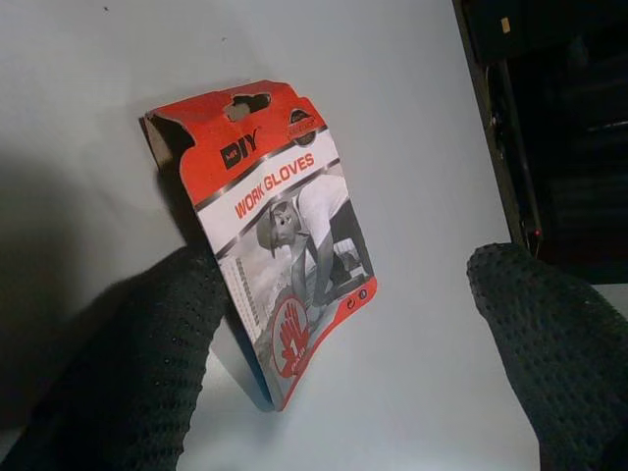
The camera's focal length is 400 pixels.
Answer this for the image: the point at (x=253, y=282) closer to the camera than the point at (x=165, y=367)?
No
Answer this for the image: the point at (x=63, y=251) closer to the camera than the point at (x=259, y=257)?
Yes
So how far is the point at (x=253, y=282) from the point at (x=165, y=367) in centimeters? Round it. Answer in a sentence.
They're about 4 cm apart.
